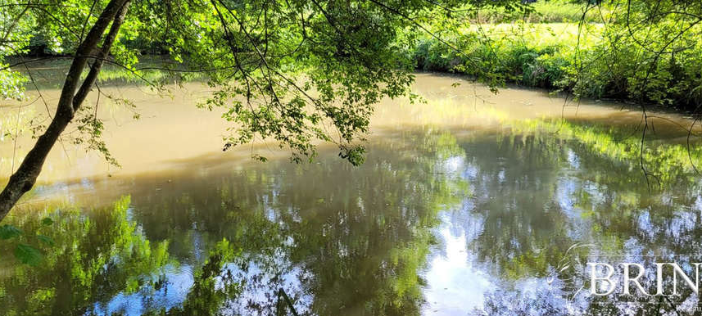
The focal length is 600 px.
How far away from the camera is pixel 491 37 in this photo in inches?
205

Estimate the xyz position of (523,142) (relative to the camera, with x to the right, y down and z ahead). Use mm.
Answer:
(2867, -270, 10272)

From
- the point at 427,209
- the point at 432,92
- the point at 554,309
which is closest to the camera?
the point at 554,309

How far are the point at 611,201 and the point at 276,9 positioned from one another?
14.9 ft

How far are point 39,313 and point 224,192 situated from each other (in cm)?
342

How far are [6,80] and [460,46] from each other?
22.8ft

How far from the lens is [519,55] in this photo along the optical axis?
16405 mm

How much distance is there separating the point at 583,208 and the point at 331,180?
10.0ft

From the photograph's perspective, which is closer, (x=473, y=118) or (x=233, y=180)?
(x=233, y=180)

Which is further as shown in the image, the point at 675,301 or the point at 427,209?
the point at 427,209

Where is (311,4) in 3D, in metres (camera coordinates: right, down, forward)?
(-0.31, -1.22, 4.73)

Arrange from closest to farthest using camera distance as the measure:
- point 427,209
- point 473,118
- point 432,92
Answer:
1. point 427,209
2. point 473,118
3. point 432,92

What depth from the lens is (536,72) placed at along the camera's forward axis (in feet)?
52.4

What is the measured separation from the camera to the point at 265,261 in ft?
17.6

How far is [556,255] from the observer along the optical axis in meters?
5.36

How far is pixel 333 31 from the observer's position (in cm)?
464

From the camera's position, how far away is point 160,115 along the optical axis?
1288cm

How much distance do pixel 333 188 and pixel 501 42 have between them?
354cm

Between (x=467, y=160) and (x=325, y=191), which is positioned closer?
(x=325, y=191)

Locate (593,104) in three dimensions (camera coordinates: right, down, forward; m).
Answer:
(5.46, -1.22, 14.03)

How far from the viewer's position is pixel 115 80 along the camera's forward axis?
20221mm

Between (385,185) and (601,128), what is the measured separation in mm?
5474

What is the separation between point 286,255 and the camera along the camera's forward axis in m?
5.49
